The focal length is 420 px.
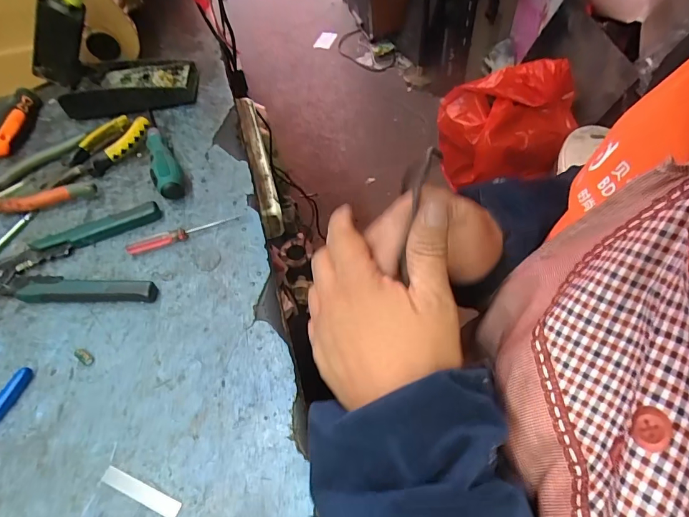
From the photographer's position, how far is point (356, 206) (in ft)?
4.767

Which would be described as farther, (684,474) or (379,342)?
(379,342)

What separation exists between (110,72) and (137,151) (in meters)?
0.148

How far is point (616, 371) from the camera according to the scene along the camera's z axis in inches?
8.35

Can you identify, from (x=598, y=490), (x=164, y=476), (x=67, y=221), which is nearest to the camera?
(x=598, y=490)

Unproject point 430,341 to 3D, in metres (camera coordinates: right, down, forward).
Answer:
(0.048, 0.046, 0.235)

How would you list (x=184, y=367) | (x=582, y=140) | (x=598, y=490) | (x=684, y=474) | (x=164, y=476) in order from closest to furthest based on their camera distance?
(x=684, y=474) < (x=598, y=490) < (x=164, y=476) < (x=184, y=367) < (x=582, y=140)

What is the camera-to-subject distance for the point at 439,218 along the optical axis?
0.247 metres

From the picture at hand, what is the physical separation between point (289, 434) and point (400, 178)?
1461 mm

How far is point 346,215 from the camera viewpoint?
296 millimetres

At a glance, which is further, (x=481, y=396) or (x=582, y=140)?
(x=582, y=140)

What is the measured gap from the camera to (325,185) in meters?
1.615

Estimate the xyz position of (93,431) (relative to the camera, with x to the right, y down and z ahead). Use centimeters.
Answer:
(-19.7, 13.6, 33.2)

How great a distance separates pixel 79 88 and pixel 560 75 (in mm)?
1207

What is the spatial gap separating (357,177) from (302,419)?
4.654 feet

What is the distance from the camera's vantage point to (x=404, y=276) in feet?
0.917

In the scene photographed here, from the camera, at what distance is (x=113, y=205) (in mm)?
463

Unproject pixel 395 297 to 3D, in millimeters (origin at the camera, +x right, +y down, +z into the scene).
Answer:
(29, 22, 241)

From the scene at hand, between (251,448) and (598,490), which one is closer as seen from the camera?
(598,490)

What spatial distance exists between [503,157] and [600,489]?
3.847 feet

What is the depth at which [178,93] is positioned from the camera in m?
0.537

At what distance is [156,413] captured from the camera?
33.6cm

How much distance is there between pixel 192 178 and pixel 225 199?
5.5 cm
